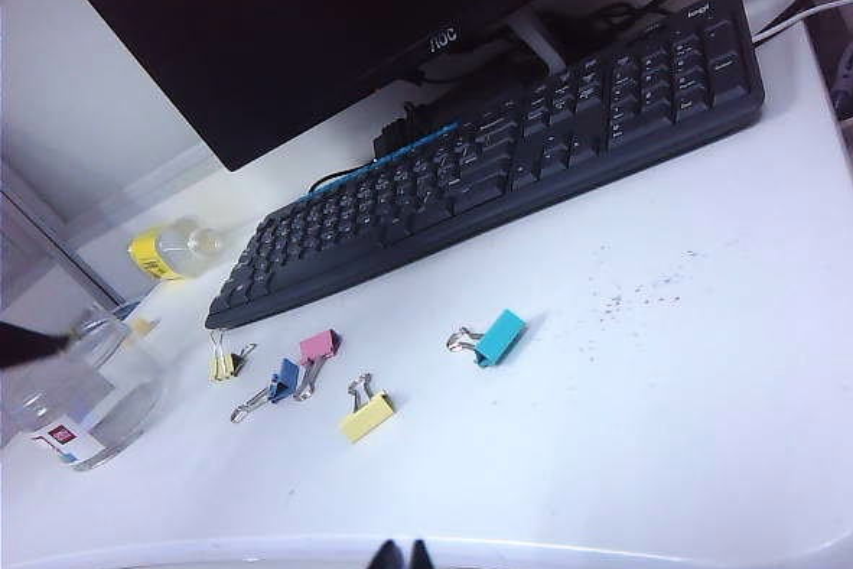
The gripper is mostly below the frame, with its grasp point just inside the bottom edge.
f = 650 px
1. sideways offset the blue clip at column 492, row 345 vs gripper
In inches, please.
Just about 0.6 inches to the right.
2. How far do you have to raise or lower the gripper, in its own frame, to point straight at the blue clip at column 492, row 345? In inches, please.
The gripper's vertical error to the blue clip at column 492, row 345, expressed in its own frame, is 3.6 inches down.
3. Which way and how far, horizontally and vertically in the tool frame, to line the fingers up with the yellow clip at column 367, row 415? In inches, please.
Move the gripper 1.8 inches to the left and 5.3 inches down.
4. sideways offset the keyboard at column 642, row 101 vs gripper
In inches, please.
Just about 3.9 inches to the right.
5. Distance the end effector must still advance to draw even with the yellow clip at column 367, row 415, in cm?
Roughly 17.7 centimetres.
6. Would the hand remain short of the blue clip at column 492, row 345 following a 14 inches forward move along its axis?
No
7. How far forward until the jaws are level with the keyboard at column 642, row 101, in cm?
Still 31.5 centimetres.
